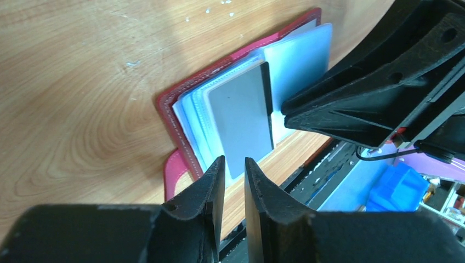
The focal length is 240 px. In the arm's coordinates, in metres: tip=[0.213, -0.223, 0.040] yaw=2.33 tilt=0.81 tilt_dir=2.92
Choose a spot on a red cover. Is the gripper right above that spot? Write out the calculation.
Red cover: pixel (166, 98)
Where the gripper would land: (209, 145)
Offset right in the picture ~ -0.026 m
Offset up in the picture ~ 0.038 m
Picture right, in the arm's axes = (cos(yaw), sin(yaw)) = (cos(2.33), sin(2.33)) = (-0.688, 0.725)
Picture up, in the arm's axes = (-sin(yaw), cos(yaw)) = (-0.725, -0.688)
Move = offset right * picture right + offset up * picture up = -0.026 * (-0.688, 0.725) + 0.038 * (-0.725, -0.688) = (-0.010, -0.045) m
New position = tip + move = (0.213, -0.223) + (-0.010, -0.045) = (0.203, -0.268) m
Length of the move = sqrt((-0.010)**2 + (-0.045)**2) = 0.046 m
Lined up (within 0.02 m)? 0.046 >= 0.02, so no
